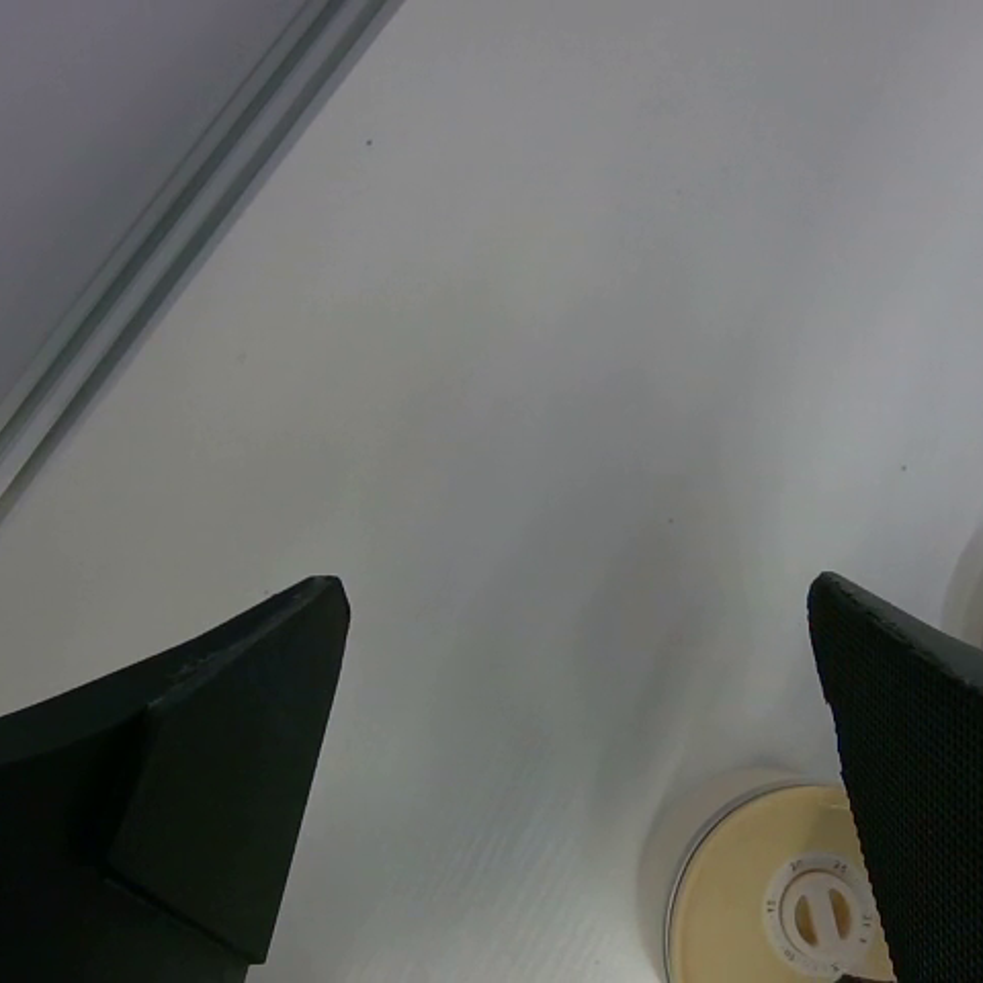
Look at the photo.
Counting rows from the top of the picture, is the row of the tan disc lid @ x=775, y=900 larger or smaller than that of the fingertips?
Larger.
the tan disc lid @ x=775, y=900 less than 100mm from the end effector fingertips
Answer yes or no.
No.
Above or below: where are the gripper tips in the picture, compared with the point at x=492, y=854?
Above.
